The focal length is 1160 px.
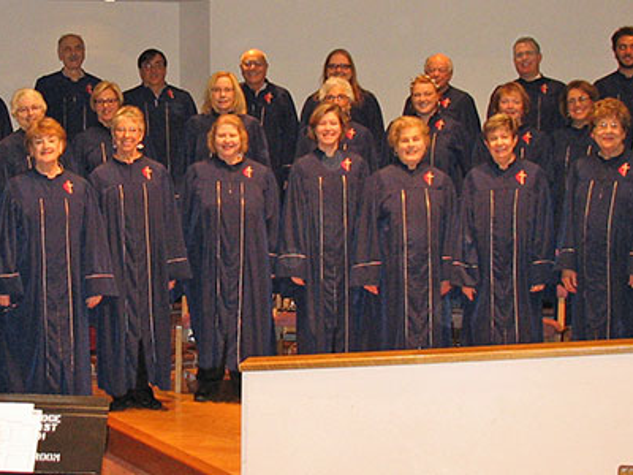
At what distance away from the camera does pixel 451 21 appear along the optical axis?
9.46 meters

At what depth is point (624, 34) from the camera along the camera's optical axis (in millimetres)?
7183

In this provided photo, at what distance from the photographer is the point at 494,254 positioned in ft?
19.8

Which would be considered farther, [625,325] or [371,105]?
[371,105]

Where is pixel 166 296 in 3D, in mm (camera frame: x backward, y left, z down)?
(-5897, 767, 304)

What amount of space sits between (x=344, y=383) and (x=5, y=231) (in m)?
2.22

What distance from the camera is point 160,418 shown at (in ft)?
18.5

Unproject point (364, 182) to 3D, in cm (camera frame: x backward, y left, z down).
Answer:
(-601, -25, -28)

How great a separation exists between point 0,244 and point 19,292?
0.25 meters

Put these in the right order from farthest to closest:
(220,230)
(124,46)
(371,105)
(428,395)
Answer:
(124,46)
(371,105)
(220,230)
(428,395)

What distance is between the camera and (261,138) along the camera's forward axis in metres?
6.47

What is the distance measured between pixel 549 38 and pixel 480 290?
3.96m

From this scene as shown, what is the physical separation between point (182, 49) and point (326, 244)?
4.34 m

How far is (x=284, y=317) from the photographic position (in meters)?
6.55

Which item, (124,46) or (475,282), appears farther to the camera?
(124,46)

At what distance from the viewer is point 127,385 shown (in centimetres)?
581

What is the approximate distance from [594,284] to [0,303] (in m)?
3.04

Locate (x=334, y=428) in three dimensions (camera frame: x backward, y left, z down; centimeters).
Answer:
(-407, -6, 67)

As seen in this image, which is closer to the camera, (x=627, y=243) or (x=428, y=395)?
(x=428, y=395)

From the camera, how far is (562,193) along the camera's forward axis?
6950 millimetres

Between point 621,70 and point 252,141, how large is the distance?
2471mm

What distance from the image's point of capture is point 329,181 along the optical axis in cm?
600

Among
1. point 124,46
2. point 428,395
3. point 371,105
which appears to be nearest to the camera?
point 428,395
